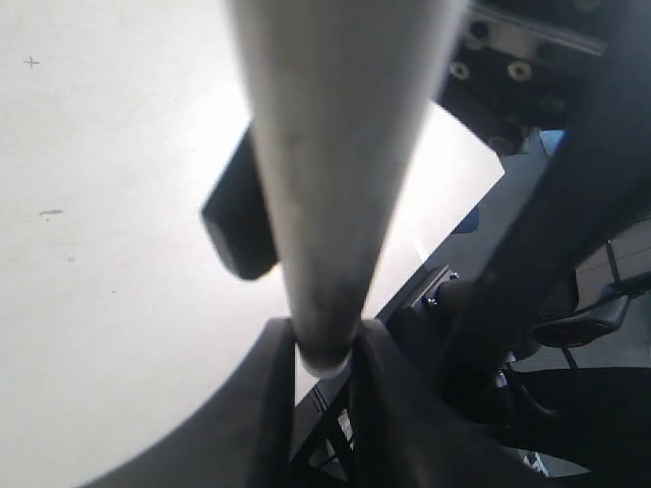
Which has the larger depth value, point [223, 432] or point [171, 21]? point [171, 21]
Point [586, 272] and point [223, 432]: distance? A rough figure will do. 49 cm
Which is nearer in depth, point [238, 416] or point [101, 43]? point [238, 416]
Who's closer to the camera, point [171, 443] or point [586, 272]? point [171, 443]
